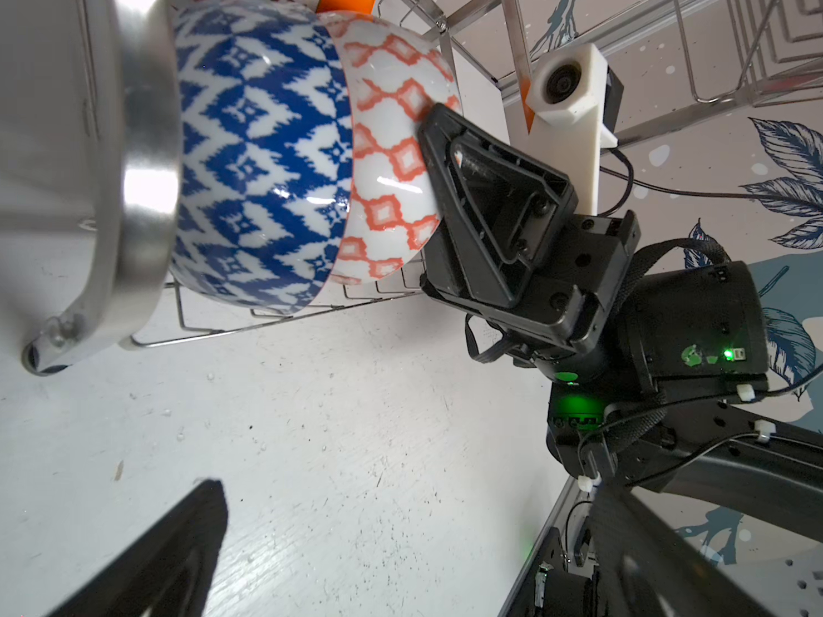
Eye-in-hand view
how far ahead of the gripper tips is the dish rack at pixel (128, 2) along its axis Approx. 2.9 cm.
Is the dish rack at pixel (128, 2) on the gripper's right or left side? For the dish rack at pixel (128, 2), it's left.
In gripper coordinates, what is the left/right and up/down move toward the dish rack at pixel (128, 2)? To center the dish rack at pixel (128, 2) on the tool axis, the gripper moves 5.4 cm left and 10.0 cm up.
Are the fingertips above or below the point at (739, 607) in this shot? In the shot, the fingertips are above the point at (739, 607).
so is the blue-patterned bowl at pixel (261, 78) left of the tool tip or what yes
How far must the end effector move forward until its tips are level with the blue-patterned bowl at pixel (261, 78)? The blue-patterned bowl at pixel (261, 78) is 5.9 cm ahead.
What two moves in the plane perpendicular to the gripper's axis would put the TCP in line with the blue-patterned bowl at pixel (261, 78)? In the gripper's frame, pointing the fingers straight at the blue-patterned bowl at pixel (261, 78) calls for a shift of 4.0 cm left and 8.8 cm up.
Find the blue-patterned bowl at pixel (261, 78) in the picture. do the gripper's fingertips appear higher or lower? In the picture, the gripper's fingertips appear lower than the blue-patterned bowl at pixel (261, 78).
